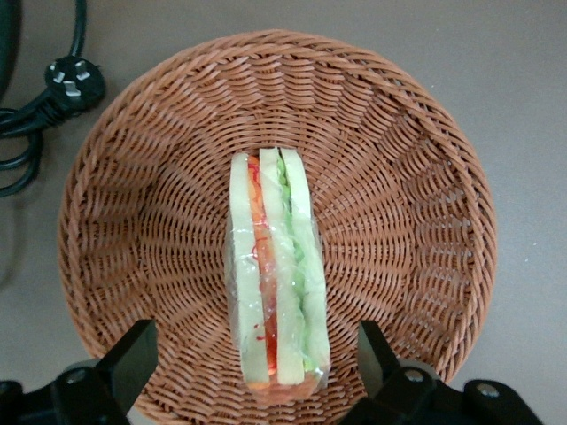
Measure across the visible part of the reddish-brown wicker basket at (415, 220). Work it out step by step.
Real size ≈ 28.7 cm
Opposite edges: (58, 227), (495, 227)
Size in the image = 495 - 58 = 437 px
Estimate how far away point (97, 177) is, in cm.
23.0
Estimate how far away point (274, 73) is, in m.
0.225
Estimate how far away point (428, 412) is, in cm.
9.3
